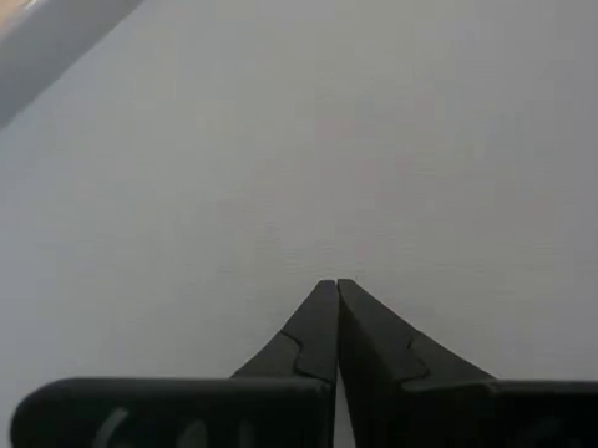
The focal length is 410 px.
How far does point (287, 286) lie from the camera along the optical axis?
4.39 inches

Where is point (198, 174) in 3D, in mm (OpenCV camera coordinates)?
(-32, -16, 131)

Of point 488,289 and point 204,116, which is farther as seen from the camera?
point 204,116

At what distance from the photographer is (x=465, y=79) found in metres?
0.124

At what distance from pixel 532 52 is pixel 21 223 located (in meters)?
0.176

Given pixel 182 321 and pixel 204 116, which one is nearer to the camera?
pixel 182 321

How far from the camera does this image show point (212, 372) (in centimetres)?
10.8

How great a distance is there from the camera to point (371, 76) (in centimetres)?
13.2

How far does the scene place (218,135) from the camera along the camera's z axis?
0.136 m

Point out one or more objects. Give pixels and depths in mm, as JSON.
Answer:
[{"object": "tray floor", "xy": [396, 148], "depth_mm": 120}]

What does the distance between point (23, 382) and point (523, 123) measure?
16.3 centimetres

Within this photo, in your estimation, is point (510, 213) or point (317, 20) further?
point (317, 20)

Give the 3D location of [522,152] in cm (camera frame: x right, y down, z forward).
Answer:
(6.2, -2.0, 11.2)

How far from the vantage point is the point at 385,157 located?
0.120 m

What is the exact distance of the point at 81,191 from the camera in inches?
5.48

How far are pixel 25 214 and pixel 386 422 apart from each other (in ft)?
0.453

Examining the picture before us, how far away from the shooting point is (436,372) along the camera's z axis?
0.198 feet
